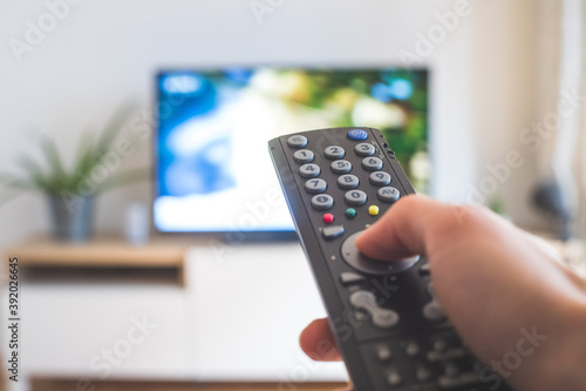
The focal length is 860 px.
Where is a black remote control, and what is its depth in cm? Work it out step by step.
Location: (365, 285)
Edge pixels: (306, 133), (428, 389)
Span in pixels = sqrt((428 - 306)^2 + (389 - 133)^2) = 284 px
Real span ≈ 11.5 cm
Distance = focal length * real span / span in pixels = 860 * 11.5 / 284 = 34.8 cm
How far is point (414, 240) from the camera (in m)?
0.344
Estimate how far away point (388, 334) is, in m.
0.340
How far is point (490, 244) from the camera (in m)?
0.334
